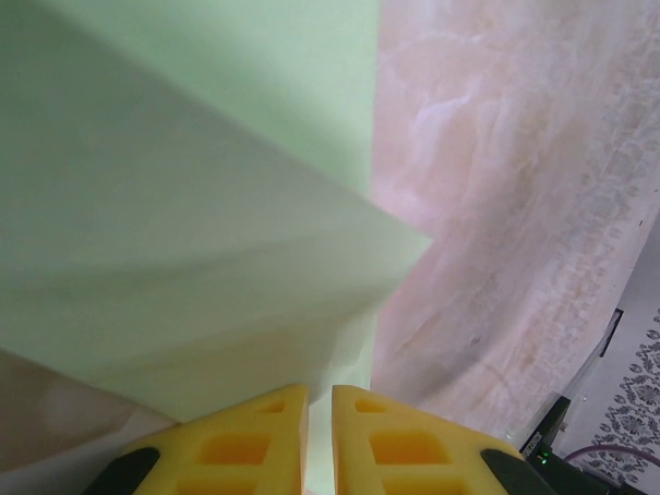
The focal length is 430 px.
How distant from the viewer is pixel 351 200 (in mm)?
82

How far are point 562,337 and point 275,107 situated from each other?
326mm

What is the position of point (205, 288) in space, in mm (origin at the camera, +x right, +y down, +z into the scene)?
(-19, 6, 64)

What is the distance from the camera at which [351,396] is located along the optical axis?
8.3 centimetres

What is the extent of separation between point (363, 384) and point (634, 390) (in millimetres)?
672

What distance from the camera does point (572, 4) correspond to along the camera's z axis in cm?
12.0

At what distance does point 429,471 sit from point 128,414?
0.146 ft

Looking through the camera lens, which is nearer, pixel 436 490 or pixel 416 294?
pixel 436 490

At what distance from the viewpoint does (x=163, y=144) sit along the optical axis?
2.04 inches

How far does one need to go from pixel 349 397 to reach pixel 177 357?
1.35 inches

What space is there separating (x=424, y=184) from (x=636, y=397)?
0.694 m

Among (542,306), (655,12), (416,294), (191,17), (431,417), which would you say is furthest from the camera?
(542,306)

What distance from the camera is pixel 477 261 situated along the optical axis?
0.140m

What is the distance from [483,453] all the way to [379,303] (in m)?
0.045

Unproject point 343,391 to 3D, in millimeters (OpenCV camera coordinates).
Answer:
(3, 28, 84)

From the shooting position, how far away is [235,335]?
7.2 cm

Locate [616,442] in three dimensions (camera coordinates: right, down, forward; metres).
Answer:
(0.426, 0.289, 0.645)

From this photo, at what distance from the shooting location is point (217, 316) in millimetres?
68

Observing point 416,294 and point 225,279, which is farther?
point 416,294

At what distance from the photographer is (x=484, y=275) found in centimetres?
15.0

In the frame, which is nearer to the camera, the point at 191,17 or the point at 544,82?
the point at 191,17

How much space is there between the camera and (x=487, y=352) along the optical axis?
188 millimetres

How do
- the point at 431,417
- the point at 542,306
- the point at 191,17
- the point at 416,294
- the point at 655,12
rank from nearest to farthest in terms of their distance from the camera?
1. the point at 191,17
2. the point at 431,417
3. the point at 416,294
4. the point at 655,12
5. the point at 542,306
